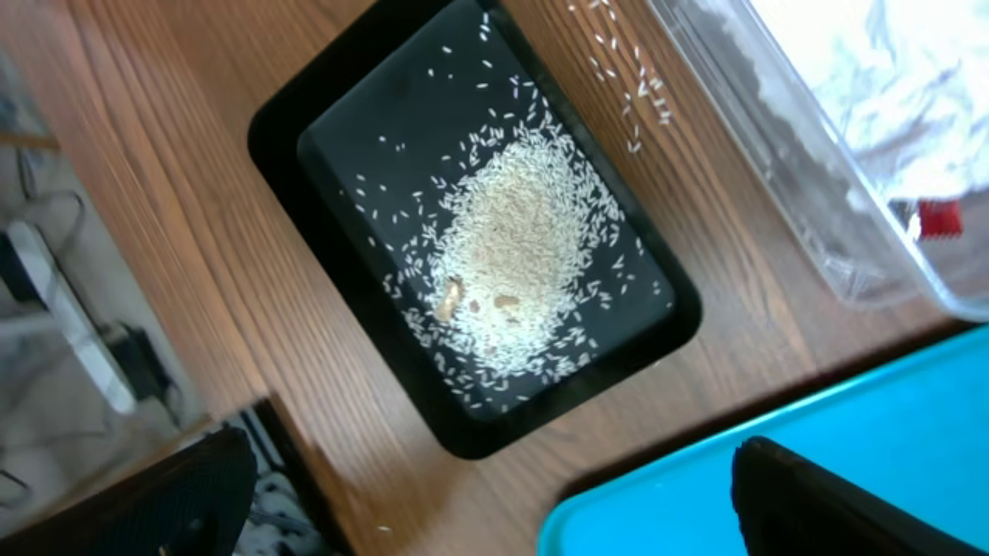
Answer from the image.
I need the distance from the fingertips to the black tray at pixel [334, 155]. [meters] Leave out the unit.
0.313
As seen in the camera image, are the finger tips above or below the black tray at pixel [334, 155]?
below
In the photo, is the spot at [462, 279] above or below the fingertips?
above
